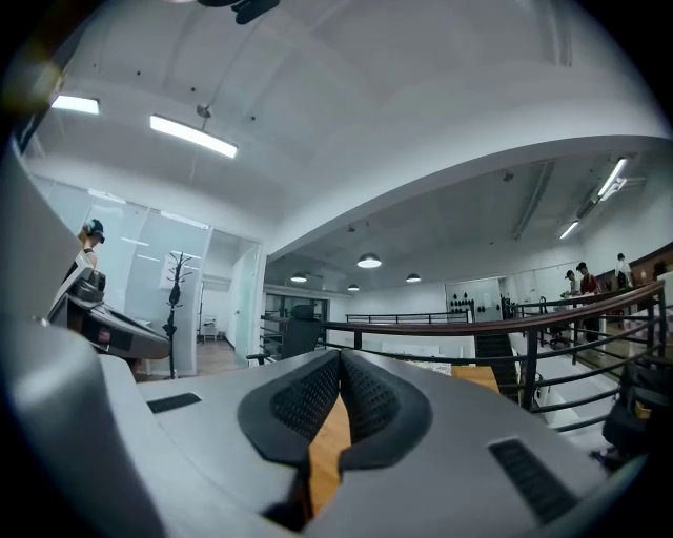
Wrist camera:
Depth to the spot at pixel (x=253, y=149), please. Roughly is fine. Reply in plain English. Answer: 8 ft from the camera.
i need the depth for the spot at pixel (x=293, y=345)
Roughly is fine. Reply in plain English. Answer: 5 ft, roughly.
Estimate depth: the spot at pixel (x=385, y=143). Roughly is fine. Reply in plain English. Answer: Depth: 5 ft.
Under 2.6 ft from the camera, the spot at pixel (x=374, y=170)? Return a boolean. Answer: false
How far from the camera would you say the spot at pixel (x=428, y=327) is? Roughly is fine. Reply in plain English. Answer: Maybe 3 ft.
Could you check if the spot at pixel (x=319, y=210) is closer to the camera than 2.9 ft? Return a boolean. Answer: false
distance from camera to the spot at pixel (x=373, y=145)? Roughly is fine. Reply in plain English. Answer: 6 ft from the camera.
